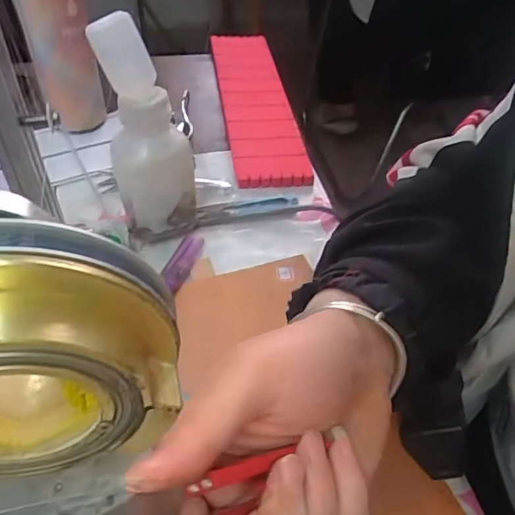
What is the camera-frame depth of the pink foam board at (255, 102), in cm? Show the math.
Edge pixels: (245, 35), (276, 187)
Real size across the line of sight ≈ 19.2 cm
Size in pixels = √((276 - 245)² + (187 - 35)²) = 155 px
Focal length ≈ 500 px
Depth = focal length × real size / size in pixels = 500 × 19.2 / 155 = 61.9 cm
